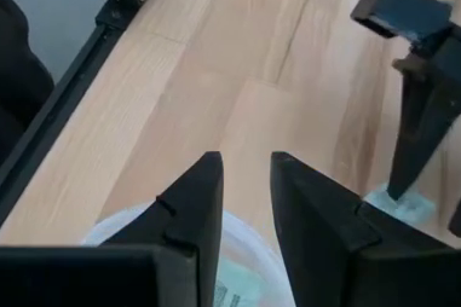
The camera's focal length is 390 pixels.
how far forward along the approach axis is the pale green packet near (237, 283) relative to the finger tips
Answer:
about 57 mm
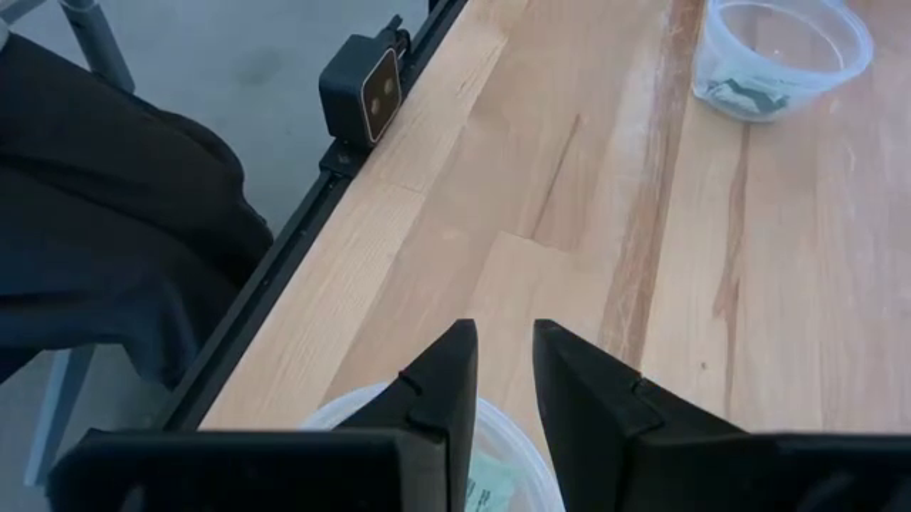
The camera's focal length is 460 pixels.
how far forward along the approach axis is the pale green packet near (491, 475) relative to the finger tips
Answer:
about 48 mm
